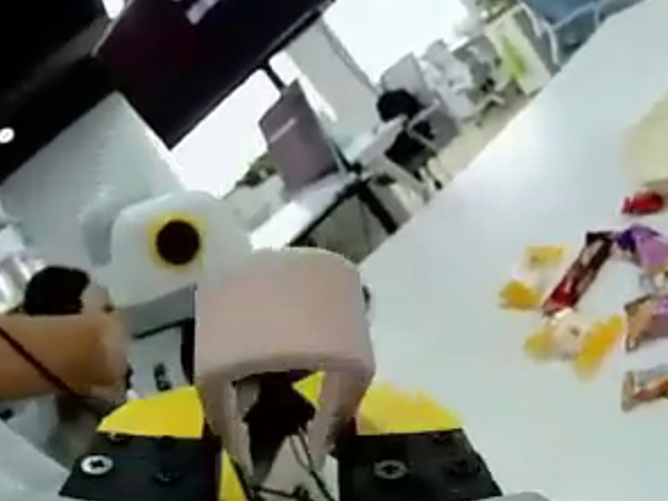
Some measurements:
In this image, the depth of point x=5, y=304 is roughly 2.09 metres.
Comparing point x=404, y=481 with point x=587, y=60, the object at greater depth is point x=587, y=60.
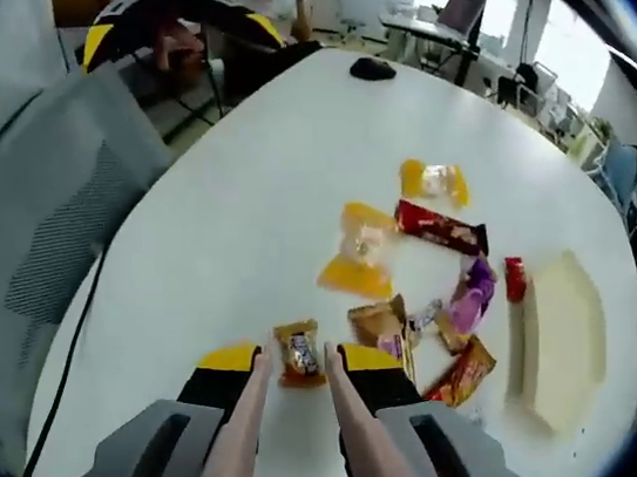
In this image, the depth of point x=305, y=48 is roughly 0.63 metres.
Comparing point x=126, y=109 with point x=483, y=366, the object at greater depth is point x=126, y=109.
